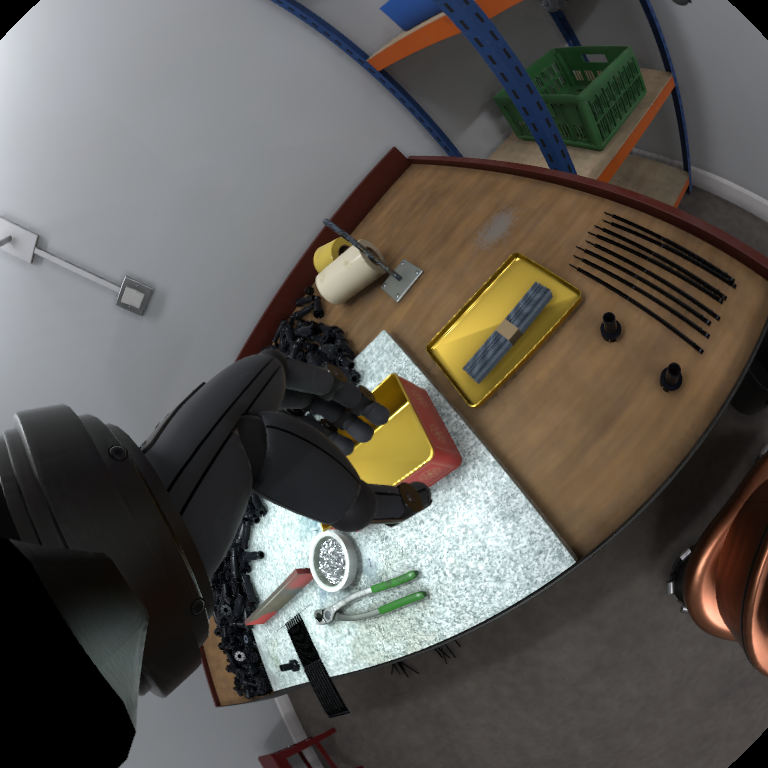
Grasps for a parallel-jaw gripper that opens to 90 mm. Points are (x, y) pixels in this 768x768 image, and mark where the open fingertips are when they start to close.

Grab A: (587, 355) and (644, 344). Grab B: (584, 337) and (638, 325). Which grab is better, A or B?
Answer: B

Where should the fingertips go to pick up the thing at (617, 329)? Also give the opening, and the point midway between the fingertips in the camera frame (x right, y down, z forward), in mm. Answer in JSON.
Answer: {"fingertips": [[591, 334], [631, 328]], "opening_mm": 45, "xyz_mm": [232, -54, 255]}

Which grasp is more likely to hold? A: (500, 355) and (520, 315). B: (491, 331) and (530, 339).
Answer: B

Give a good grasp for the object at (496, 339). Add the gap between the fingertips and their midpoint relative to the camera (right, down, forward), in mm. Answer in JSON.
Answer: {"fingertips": [[485, 333], [532, 343]], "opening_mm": 67, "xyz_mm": [146, -54, 345]}

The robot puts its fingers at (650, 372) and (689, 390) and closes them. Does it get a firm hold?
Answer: Yes

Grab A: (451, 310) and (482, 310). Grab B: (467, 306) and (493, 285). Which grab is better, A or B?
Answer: A

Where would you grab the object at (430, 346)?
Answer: [[469, 289], [491, 302]]

